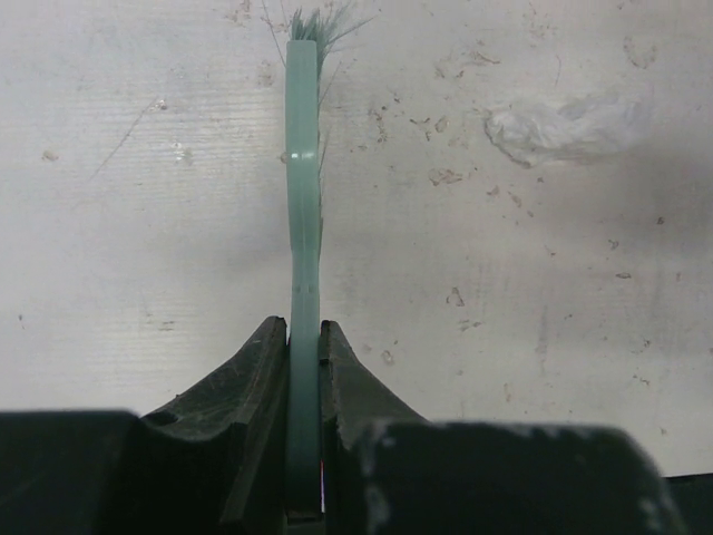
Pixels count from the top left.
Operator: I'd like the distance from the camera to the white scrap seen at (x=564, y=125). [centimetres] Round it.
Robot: 31 centimetres
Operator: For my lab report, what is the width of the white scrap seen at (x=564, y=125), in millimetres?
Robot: 37 millimetres
